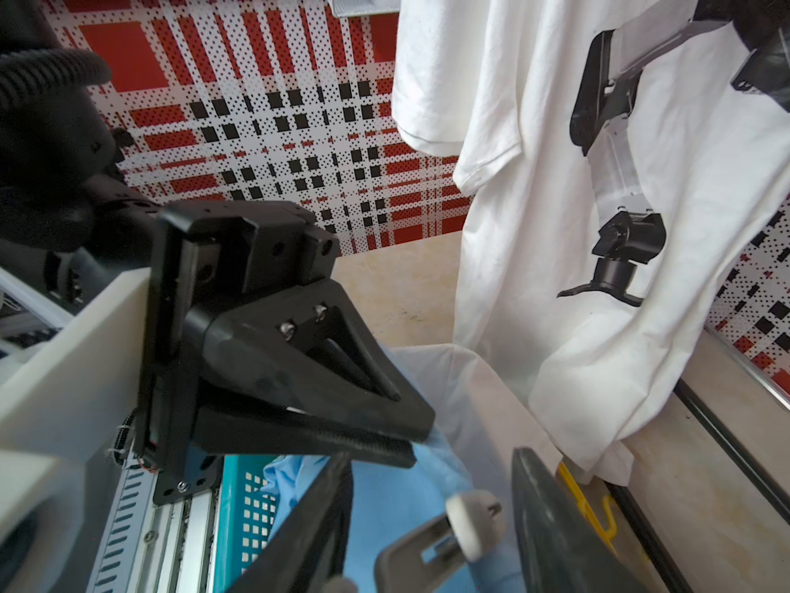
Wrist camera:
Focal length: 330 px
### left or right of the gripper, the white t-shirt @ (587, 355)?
right

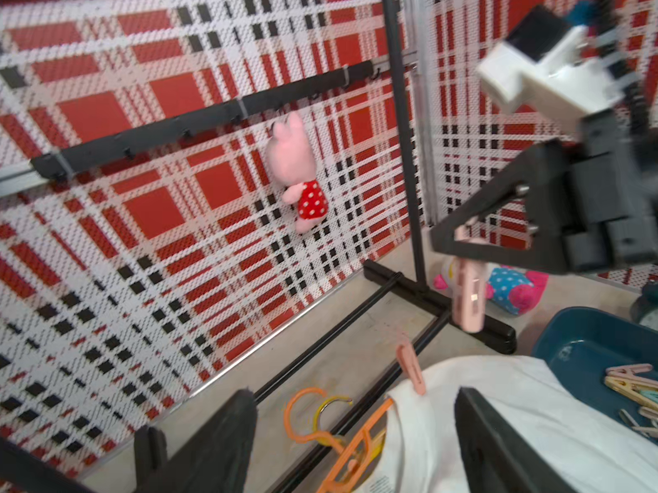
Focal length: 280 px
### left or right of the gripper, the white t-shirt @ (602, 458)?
right

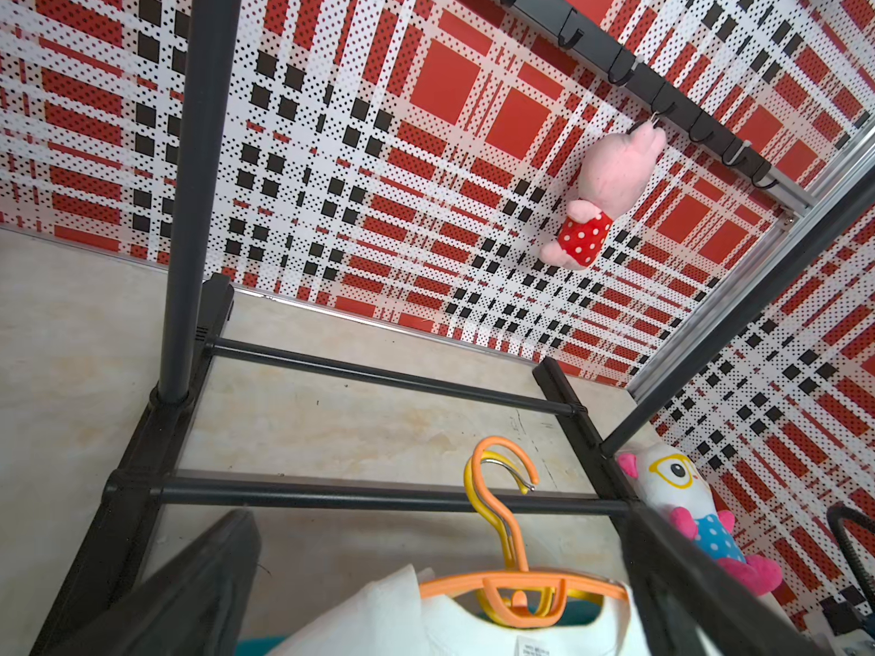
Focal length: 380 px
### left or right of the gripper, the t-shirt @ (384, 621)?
left

